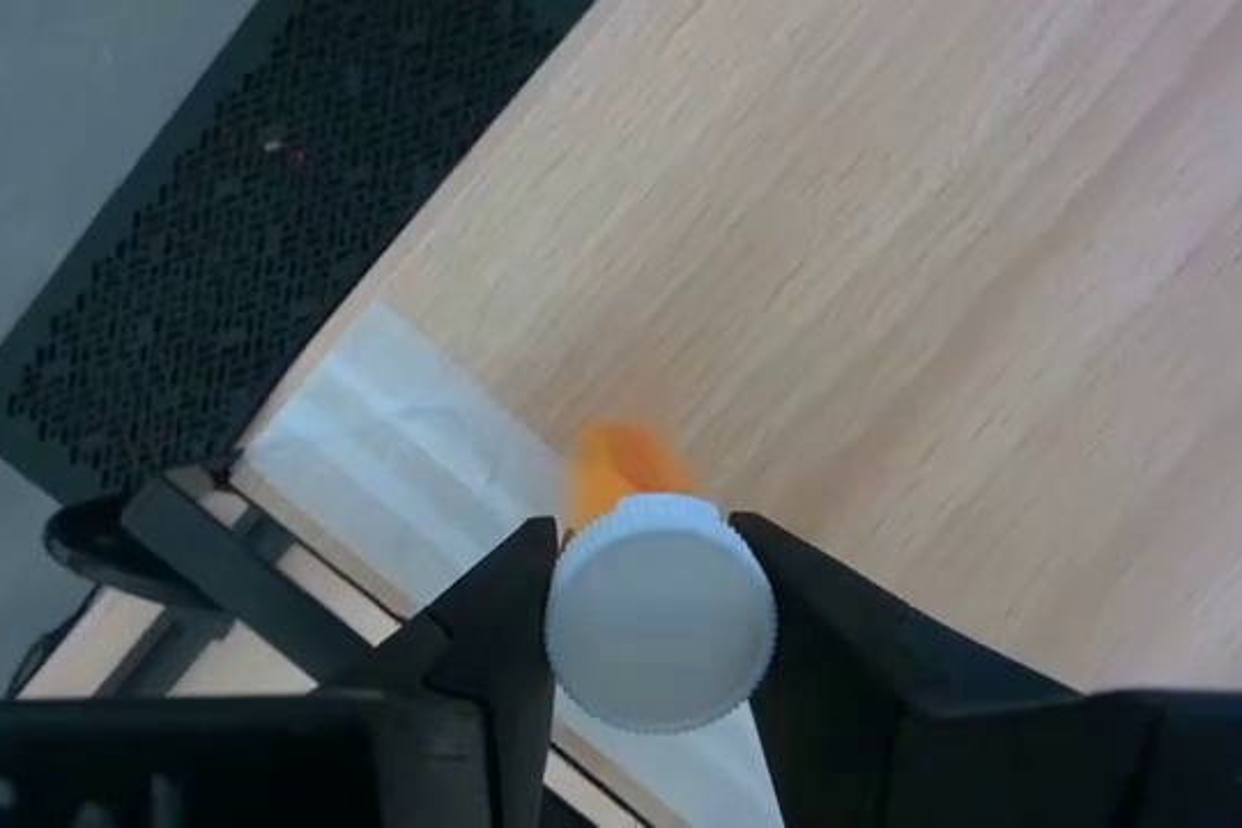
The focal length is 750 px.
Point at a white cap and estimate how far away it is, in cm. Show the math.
Pixel: (663, 617)
Opposite edges: (563, 688), (750, 550)
Apparent span = sqrt((750 - 563)**2 + (688 - 550)**2) = 232 px
Actual span ~ 2.6 cm
Depth = focal length * actual span / apparent span = 750 * 2.6 / 232 = 8.4 cm
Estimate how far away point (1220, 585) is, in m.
0.154
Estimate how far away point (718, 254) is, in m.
0.150
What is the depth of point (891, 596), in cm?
7.7
